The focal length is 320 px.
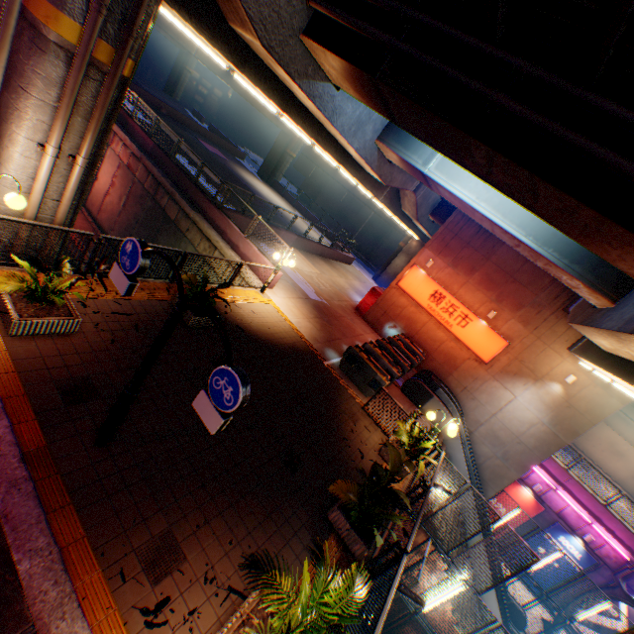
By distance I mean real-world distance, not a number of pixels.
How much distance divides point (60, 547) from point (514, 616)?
883 inches

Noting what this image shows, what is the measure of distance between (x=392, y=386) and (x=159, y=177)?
17.0m

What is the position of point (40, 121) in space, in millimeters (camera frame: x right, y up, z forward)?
(-5387, 3807, 6168)

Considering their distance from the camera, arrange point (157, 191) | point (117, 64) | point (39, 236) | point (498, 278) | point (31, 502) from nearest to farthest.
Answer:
point (31, 502), point (117, 64), point (39, 236), point (498, 278), point (157, 191)

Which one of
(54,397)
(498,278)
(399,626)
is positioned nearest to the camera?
(54,397)

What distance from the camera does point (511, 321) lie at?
16828mm

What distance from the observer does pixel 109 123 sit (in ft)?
24.9

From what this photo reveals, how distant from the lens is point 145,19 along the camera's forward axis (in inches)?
238

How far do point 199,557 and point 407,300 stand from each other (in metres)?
17.0

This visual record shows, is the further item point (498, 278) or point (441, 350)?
point (441, 350)

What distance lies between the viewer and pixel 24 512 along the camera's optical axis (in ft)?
13.5

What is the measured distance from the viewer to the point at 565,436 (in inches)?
622

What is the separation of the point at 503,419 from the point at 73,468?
1870cm

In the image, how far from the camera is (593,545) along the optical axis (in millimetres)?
18609

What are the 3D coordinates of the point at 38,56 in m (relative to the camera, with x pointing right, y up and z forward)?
(-4.97, 4.63, 5.65)

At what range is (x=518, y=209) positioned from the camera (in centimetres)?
1014

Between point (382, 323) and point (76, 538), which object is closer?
point (76, 538)

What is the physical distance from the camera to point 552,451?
1606 centimetres

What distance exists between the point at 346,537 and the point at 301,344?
706cm

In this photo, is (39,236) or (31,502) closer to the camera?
(31,502)

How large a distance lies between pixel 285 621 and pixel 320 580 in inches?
45.5

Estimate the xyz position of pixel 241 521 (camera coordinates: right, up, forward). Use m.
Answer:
(-1.39, -3.75, 5.80)

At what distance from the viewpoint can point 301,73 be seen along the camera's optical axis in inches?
329
